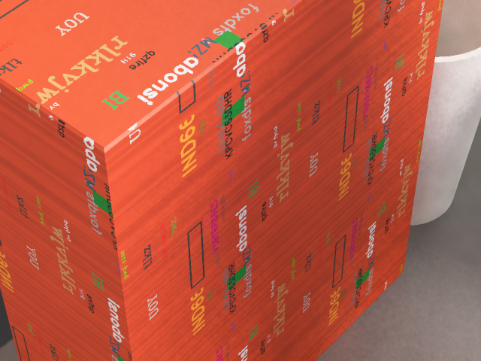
Q: I'd like the distance from the camera to the surface at 440,87.
A: 47.5 centimeters
Q: What depth does the camera see the surface at 204,89 at?
A: 32.4 centimeters
Q: Depth estimate for the surface at 422,212, please.
A: 54.4 centimeters
Q: From the camera's point of view, which is nearer: the surface at 331,258 or the surface at 91,271?
A: The surface at 91,271
Q: Would you say the surface at 86,45 or the surface at 0,323 is farther from the camera?
A: The surface at 0,323
